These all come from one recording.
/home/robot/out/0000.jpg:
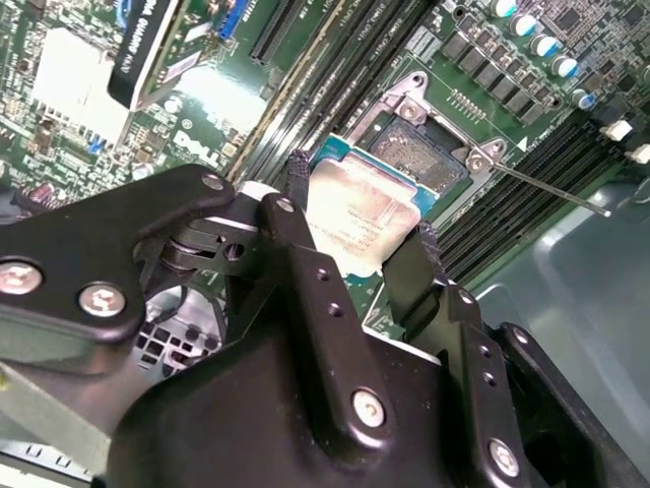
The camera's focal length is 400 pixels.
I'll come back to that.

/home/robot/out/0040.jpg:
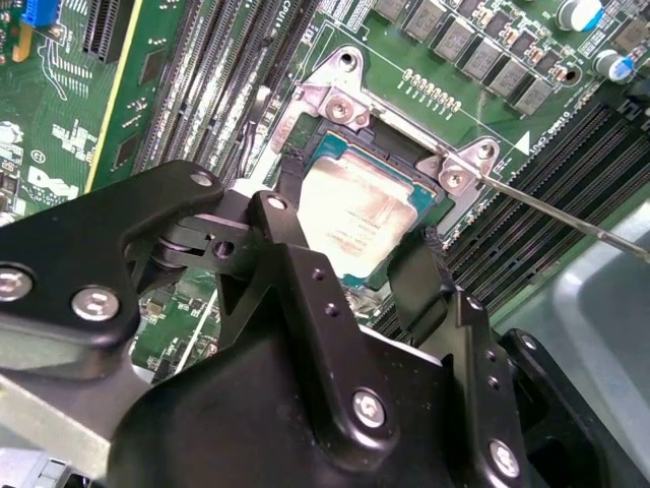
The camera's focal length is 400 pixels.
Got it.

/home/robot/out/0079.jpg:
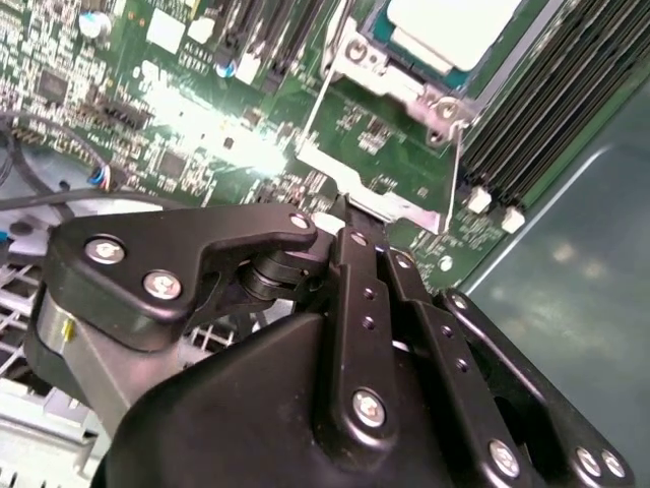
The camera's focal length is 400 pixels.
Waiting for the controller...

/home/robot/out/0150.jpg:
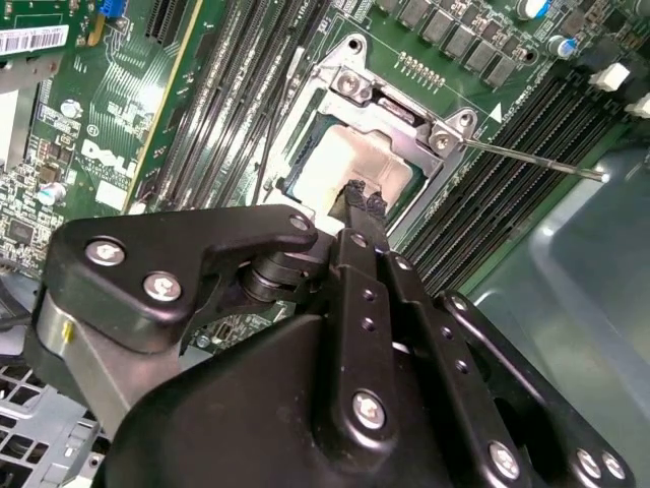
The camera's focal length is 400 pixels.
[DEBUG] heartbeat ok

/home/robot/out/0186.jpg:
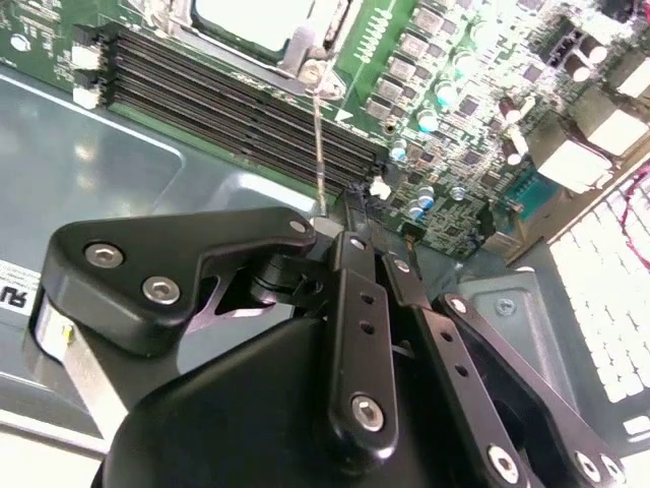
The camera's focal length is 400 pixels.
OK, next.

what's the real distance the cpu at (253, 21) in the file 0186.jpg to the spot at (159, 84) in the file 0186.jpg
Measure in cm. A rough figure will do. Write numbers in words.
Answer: Six centimetres
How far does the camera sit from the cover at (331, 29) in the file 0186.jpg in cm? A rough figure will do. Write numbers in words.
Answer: Sixteen centimetres
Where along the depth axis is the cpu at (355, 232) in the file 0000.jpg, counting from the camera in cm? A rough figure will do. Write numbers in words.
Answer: Fifteen centimetres
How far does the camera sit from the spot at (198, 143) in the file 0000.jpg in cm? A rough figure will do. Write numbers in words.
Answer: Twenty-two centimetres
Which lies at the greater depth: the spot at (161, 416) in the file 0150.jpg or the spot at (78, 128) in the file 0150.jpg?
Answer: The spot at (78, 128) in the file 0150.jpg
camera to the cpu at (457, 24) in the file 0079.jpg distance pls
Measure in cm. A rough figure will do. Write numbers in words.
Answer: Sixteen centimetres
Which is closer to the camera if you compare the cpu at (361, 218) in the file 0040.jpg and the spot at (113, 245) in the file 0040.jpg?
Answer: The spot at (113, 245) in the file 0040.jpg
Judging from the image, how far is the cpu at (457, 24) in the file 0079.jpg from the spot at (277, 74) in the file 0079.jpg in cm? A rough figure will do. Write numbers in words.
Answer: Seven centimetres
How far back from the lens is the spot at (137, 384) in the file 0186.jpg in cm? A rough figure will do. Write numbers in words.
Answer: Seven centimetres
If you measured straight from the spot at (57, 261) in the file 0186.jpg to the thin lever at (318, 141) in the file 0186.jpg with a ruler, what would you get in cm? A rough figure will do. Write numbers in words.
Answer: Fifteen centimetres
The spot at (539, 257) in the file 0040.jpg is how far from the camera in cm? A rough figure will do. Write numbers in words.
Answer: Sixteen centimetres
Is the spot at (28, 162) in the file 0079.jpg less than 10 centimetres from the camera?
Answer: No
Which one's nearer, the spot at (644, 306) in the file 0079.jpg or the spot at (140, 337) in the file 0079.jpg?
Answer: The spot at (140, 337) in the file 0079.jpg
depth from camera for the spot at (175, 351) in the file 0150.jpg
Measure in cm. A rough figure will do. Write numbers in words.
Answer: Seven centimetres
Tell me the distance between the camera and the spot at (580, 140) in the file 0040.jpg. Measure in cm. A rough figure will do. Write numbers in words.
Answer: Thirteen centimetres
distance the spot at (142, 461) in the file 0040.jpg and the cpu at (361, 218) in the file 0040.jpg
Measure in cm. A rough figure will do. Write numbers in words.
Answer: Eleven centimetres
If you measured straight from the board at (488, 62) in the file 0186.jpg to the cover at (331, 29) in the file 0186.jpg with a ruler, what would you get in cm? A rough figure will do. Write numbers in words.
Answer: Seven centimetres
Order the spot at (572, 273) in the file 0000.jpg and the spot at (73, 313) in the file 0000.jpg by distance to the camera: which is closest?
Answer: The spot at (73, 313) in the file 0000.jpg
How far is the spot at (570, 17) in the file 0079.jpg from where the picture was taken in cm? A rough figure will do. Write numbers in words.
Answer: Sixteen centimetres
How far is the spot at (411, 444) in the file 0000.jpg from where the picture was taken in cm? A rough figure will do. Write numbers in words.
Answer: Seven centimetres
